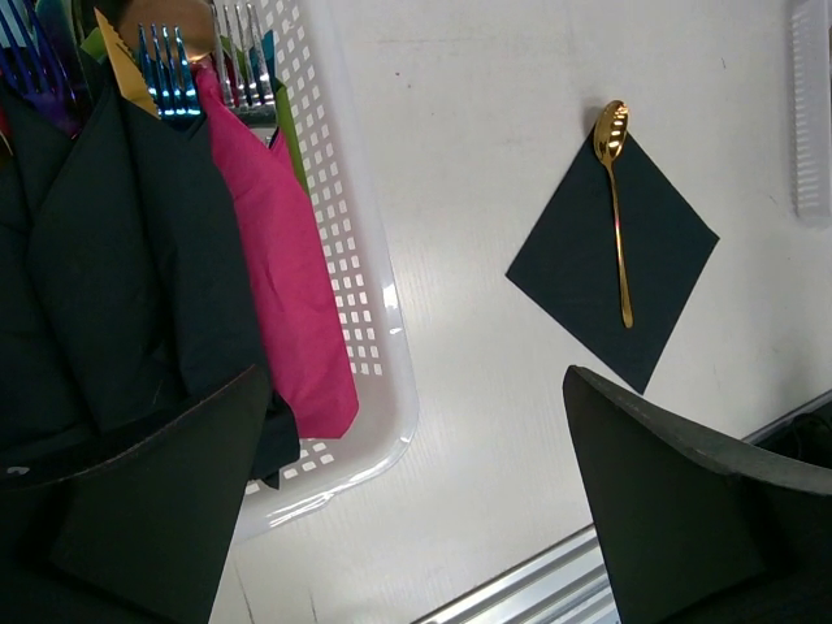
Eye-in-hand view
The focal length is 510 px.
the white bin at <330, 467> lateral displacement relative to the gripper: 5cm left
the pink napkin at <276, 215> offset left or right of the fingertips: 8cm left
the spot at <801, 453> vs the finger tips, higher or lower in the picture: lower
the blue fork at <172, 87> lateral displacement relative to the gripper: 12cm left
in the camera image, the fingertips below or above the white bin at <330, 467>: above
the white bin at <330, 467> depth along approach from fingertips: 3cm
